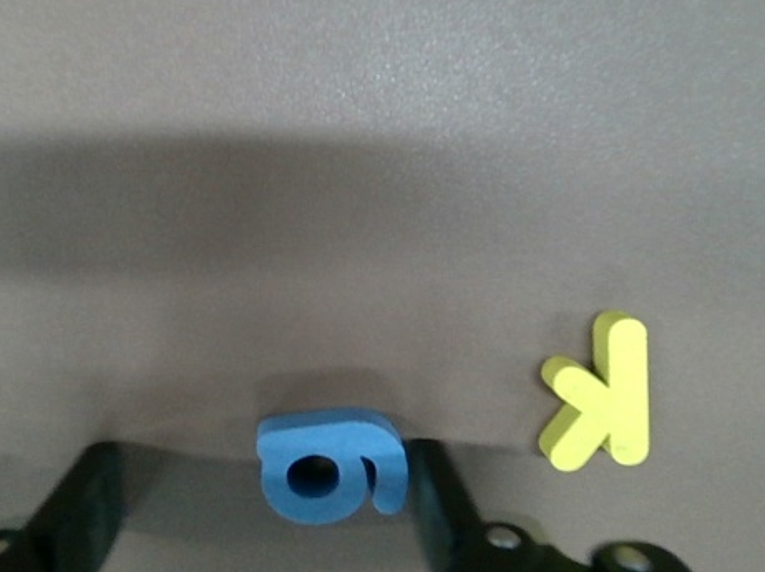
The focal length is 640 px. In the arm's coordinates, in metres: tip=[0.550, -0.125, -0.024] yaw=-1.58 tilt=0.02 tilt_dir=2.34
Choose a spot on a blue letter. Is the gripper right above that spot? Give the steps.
Blue letter: at (331, 463)
Spot straight below the gripper: (267, 463)
Gap right in the image ≈ 0.016 m
Gap up in the image ≈ 0.010 m
Image right, in the arm's axes = (cos(yaw), sin(yaw)) = (cos(-1.58), sin(-1.58)) = (-0.009, -1.000)
Image up, in the arm's axes = (-sin(yaw), cos(yaw)) = (1.000, -0.009)
Move = gap right × image right + gap up × image up = 0.016 × (-0.009, -1.000) + 0.010 × (1.000, -0.009) = (0.010, -0.016) m
Target = tip + move = (0.550, -0.125) + (0.010, -0.016) = (0.560, -0.141) m
Distance to move = √(0.010² + (-0.016)²) = 0.019 m
Lined up (within 0.02 m)? 0.019 < 0.02, so yes
